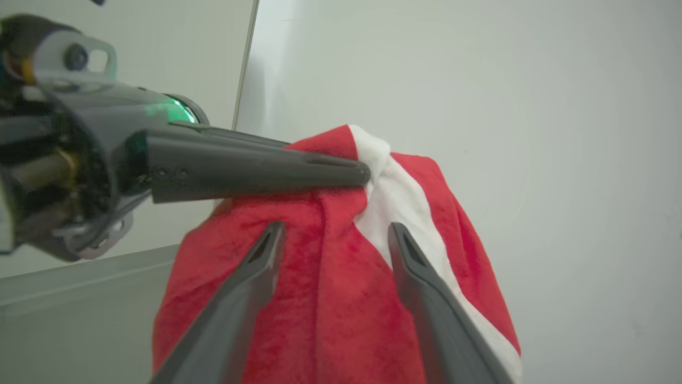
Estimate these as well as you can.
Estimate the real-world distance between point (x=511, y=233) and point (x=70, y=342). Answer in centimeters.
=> Around 91.6 centimeters.
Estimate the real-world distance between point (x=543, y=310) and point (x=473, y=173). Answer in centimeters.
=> Around 29.6 centimeters.
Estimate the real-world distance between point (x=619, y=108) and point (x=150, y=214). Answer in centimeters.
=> Around 102.8 centimeters.
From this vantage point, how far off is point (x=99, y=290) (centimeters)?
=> 63.0 centimeters, roughly.
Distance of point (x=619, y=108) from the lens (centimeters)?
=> 38.3 centimeters.
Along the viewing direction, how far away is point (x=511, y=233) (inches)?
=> It's 19.8 inches away.
